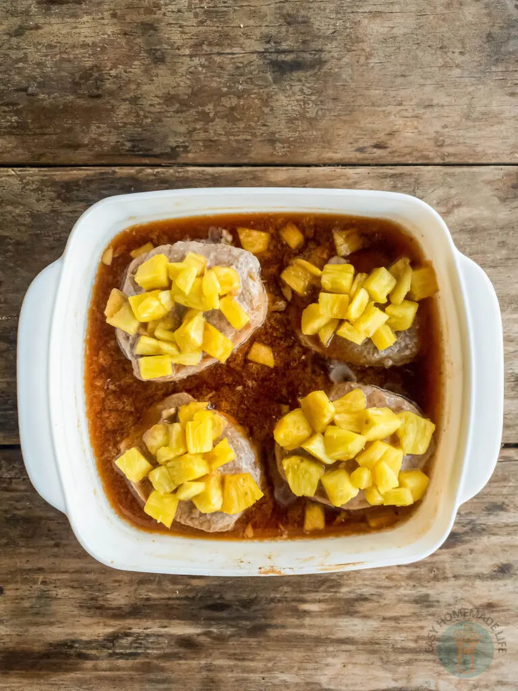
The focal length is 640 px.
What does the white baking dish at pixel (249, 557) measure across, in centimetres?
Something like 28.5 cm.
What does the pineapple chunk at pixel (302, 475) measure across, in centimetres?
Something like 2.2 cm.
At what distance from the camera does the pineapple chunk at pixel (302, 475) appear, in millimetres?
Around 381 mm.
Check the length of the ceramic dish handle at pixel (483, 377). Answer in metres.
Maybe 0.130 m.
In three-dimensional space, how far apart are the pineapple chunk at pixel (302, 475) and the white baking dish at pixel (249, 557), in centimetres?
About 6.5 cm apart.
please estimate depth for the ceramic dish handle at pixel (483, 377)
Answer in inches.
Maybe 14.1 in.
